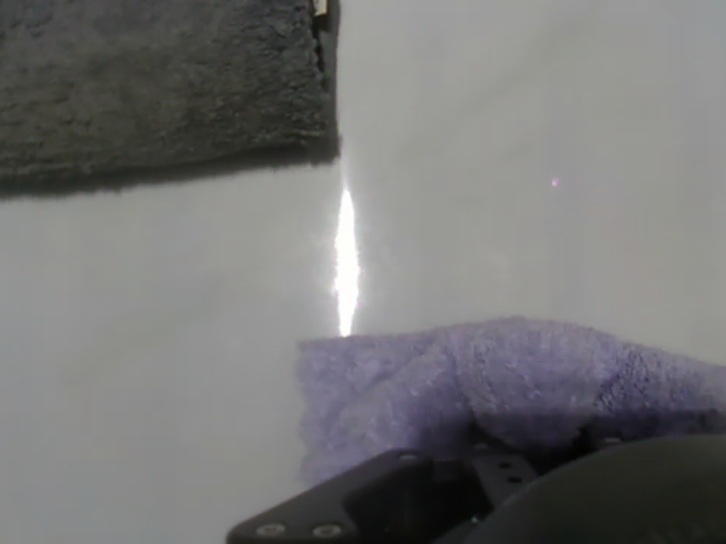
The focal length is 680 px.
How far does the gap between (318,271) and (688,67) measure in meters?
0.148

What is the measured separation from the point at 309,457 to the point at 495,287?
0.083 meters

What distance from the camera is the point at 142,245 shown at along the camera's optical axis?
237mm

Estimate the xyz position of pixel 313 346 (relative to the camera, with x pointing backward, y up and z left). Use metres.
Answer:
(-0.228, -0.025, 0.016)

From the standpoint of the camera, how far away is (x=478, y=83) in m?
0.238

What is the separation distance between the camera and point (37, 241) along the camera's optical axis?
0.784 ft

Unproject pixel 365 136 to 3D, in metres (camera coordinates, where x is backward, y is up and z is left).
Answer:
(-0.238, 0.047, -0.001)

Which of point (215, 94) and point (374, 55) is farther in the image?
point (374, 55)

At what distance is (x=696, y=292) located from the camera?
227mm

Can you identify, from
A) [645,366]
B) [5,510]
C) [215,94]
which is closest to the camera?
[645,366]

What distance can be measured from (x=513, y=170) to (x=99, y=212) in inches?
5.60

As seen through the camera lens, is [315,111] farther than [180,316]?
No

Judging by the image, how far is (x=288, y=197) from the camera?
0.237 meters

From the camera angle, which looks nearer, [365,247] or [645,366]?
[645,366]

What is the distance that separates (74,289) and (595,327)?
175mm

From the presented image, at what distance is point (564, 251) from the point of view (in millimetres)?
230

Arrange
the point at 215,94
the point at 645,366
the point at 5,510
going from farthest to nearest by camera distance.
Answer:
the point at 5,510, the point at 215,94, the point at 645,366

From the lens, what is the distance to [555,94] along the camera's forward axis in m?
0.237

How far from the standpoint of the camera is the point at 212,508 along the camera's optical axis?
0.225 m

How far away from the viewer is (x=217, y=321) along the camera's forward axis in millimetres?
233

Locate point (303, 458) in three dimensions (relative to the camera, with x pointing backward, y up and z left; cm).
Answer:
(-22.5, -6.1, 1.9)

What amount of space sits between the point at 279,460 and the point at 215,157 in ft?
0.343

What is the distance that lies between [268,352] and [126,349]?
47 mm
